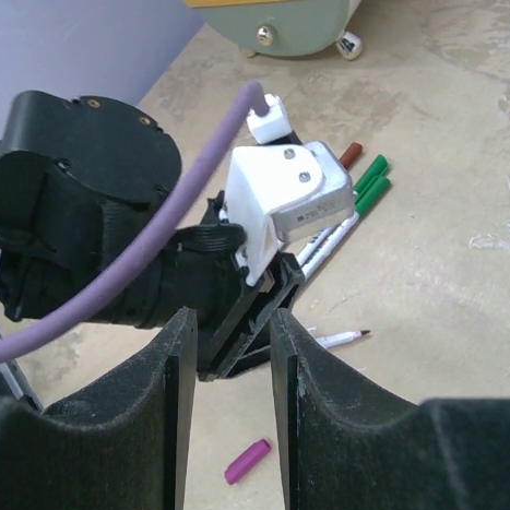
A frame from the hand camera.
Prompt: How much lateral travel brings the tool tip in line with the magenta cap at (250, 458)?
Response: right: 0.011 meters

